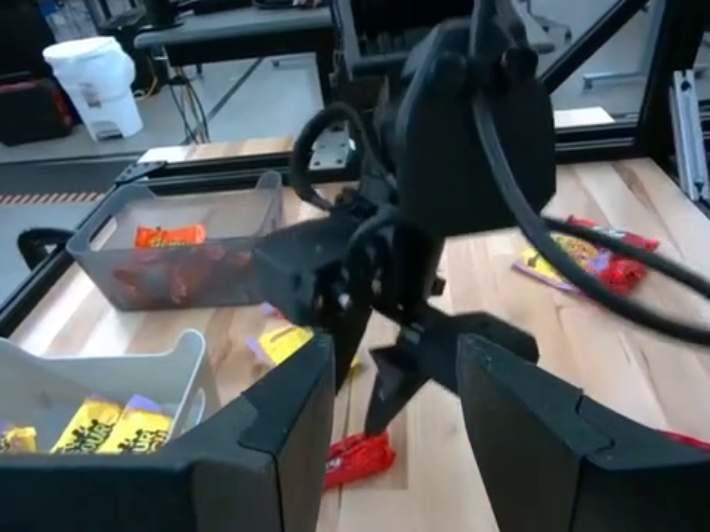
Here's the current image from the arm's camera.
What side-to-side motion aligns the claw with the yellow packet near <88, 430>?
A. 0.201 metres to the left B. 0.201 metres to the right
A
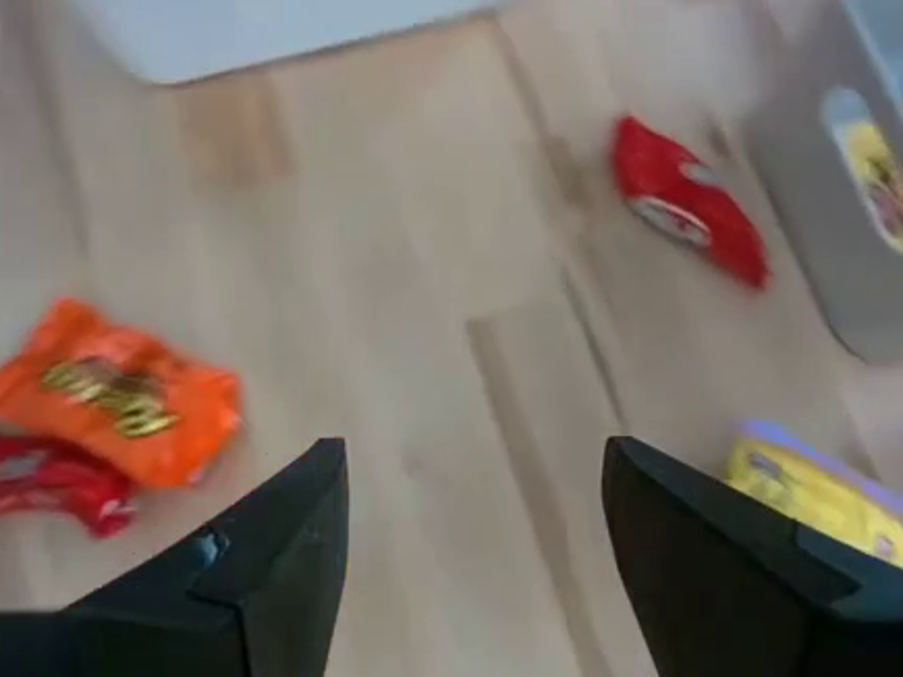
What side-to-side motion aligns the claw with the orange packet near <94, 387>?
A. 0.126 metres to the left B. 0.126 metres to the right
A
